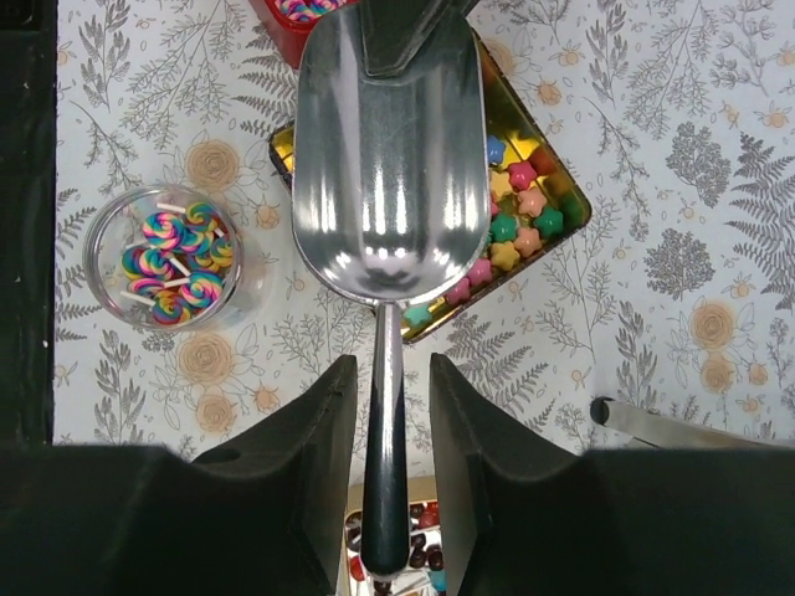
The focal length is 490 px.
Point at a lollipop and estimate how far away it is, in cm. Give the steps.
Location: (164, 229)
Edges: (142, 230), (183, 230)
Apparent size = 183 - 142 = 41 px
Real size ≈ 2.5 cm
Distance from the camera = focal length · real size / apparent size = 490 · 2.5 / 41 = 29.9 cm
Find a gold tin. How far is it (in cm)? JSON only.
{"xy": [509, 123], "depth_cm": 36.9}
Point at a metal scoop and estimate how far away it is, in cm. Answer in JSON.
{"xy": [390, 185], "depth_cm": 14.6}
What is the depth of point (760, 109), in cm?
42.3
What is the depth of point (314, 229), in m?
0.14
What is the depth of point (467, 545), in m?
0.07
